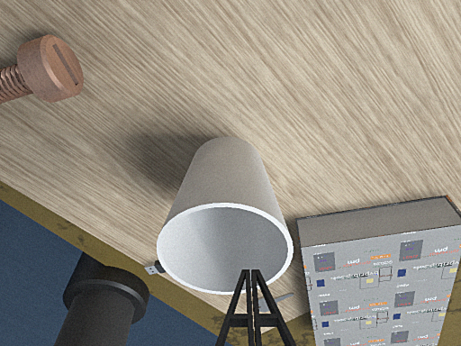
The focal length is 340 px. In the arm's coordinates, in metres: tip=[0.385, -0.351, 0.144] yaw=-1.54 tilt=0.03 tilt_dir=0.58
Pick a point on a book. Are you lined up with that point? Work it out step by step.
Book: pixel (381, 272)
Going straight down, the gripper lands at: (243, 116)
Offset right in the image ≈ 0.126 m
Offset up in the image ≈ -0.137 m
Image right, in the arm's axes = (cos(yaw), sin(yaw)) = (cos(-1.54), sin(-1.54)) = (0.031, -1.000)
Image up, in the arm's axes = (-sin(yaw), cos(yaw)) = (1.000, 0.031)
Move = offset right · image right + offset up · image up = 0.126 · (0.031, -1.000) + (-0.137) · (1.000, 0.031) = (-0.133, -0.130) m
Target = tip + move = (0.385, -0.351) + (-0.133, -0.130) = (0.252, -0.481) m
Distance to move = √((-0.133)² + (-0.130)²) = 0.186 m
Lined up (within 0.02 m)? 0.186 ≥ 0.02, so no
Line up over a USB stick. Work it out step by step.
USB stick: pixel (155, 268)
Going straight down, the gripper lands at: (243, 116)
Offset right in the image ≈ -0.088 m
Offset up in the image ≈ -0.169 m
Image right, in the arm's axes = (cos(yaw), sin(yaw)) = (cos(-1.54), sin(-1.54)) = (0.031, -1.000)
Image up, in the arm's axes = (-sin(yaw), cos(yaw)) = (1.000, 0.031)
Move = offset right · image right + offset up · image up = -0.088 · (0.031, -1.000) + (-0.169) · (1.000, 0.031) = (-0.172, 0.083) m
Target = tip + move = (0.385, -0.351) + (-0.172, 0.083) = (0.213, -0.268) m
Distance to move = √((-0.172)² + 0.083²) = 0.191 m
Lined up to begin with (within 0.02 m)? 0.191 ≥ 0.02, so no
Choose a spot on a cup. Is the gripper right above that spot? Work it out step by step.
Cup: pixel (224, 232)
Going straight down, the gripper lands at: (243, 116)
Offset right in the image ≈ -0.014 m
Offset up in the image ≈ -0.078 m
Image right, in the arm's axes = (cos(yaw), sin(yaw)) = (cos(-1.54), sin(-1.54)) = (0.031, -1.000)
Image up, in the arm's axes = (-sin(yaw), cos(yaw)) = (1.000, 0.031)
Move = offset right · image right + offset up · image up = -0.014 · (0.031, -1.000) + (-0.078) · (1.000, 0.031) = (-0.078, 0.012) m
Target = tip + move = (0.385, -0.351) + (-0.078, 0.012) = (0.307, -0.339) m
Distance to move = √((-0.078)² + 0.012²) = 0.079 m
Lined up (within 0.02 m)? 0.079 ≥ 0.02, so no
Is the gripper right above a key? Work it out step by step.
Key: pixel (277, 299)
Going straight down, the gripper lands at: (243, 116)
Offset right in the image ≈ 0.043 m
Offset up in the image ≈ -0.229 m
Image right, in the arm's axes = (cos(yaw), sin(yaw)) = (cos(-1.54), sin(-1.54)) = (0.031, -1.000)
Image up, in the arm's axes = (-sin(yaw), cos(yaw)) = (1.000, 0.031)
Move = offset right · image right + offset up · image up = 0.043 · (0.031, -1.000) + (-0.229) · (1.000, 0.031) = (-0.228, -0.050) m
Target = tip + move = (0.385, -0.351) + (-0.228, -0.050) = (0.157, -0.401) m
Distance to move = √((-0.228)² + (-0.050)²) = 0.233 m
Lined up (within 0.02 m)? 0.233 ≥ 0.02, so no
